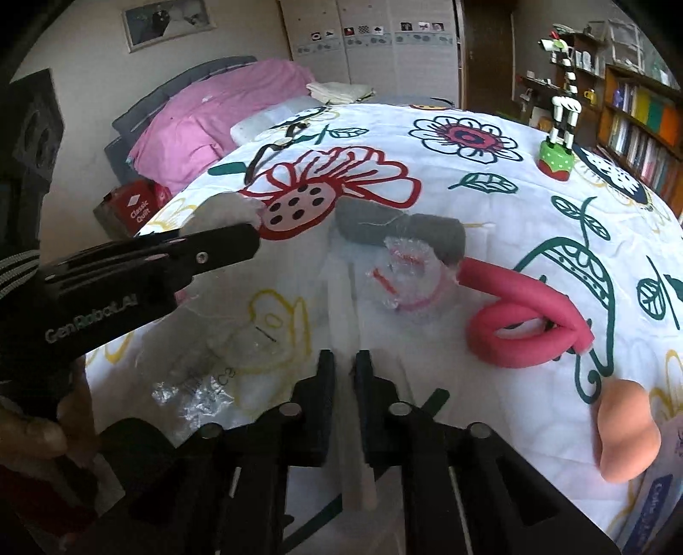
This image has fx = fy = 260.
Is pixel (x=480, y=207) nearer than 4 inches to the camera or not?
Nope.
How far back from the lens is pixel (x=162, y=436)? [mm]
Somewhere near 113 millimetres.
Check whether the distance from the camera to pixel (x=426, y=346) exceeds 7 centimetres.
Yep.
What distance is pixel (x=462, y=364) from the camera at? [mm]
117 millimetres.
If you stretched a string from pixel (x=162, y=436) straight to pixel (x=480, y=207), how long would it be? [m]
Looks like 0.274 metres.
